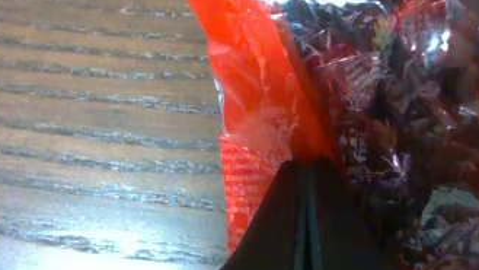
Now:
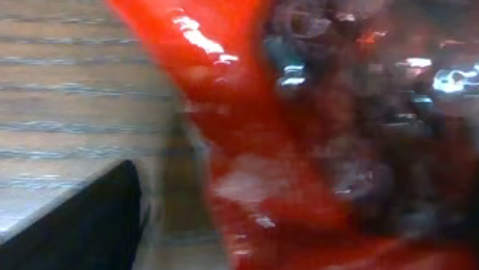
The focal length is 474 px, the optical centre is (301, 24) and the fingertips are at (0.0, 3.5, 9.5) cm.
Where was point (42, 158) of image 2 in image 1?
[121, 169]
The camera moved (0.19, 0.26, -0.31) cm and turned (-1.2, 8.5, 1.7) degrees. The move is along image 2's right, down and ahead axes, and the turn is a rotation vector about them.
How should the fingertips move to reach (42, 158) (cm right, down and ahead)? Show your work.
In image 1: (121, 169)
Lens distortion: small
Corrected for the turn = (121, 169) rotated by (1.2, -8.5, -1.7) degrees = (41, 175)
Disparity in y = 175 − 158 = 17 px
Pixels from centre = 175 − 24 = 151 px
Depth = (focal length × move down − pixels from centre × move ahead) ÷ disparity = (474 × 0.26 − 151 × (-0.31)) ÷ 17 = (123.24 − (-46.81)) ÷ 17 = 170.05 ÷ 17 = 10.0 cm
Right of the camera = (x − centre x) × depth ÷ focal length = (42 − 301) × 10.0 ÷ 474 = -5.5 cm
Down from the camera = (y − centre y) × depth ÷ focal length = (158 − 24) × 10.0 ÷ 474 = 2.8 cm
From the fingertips = (right, down, depth) − fingertips = (-5.5, 2.8, 10.0) − (0.0, 3.5, 9.5) = (-5.5, -0.7, 0.5) cm
Between the fingers? no
